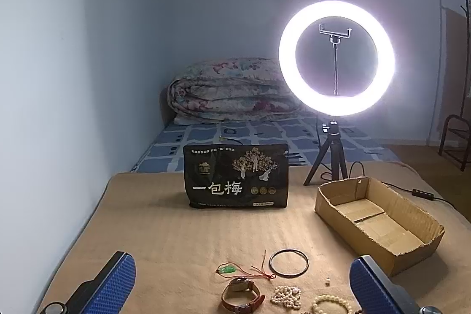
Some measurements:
comparing the black snack bag located at column 223, row 175 and the brown-strap watch, the one that's actually smaller is the brown-strap watch.
Distance to the camera of the brown-strap watch, compared with the clothes rack located at column 460, row 160: closer.
Moving the clothes rack located at column 460, row 160 over to the brown-strap watch requires a horizontal shift in the frame to the left.
In image terms, the vertical direction the brown-strap watch must move to reach the black snack bag located at column 223, row 175 is up.
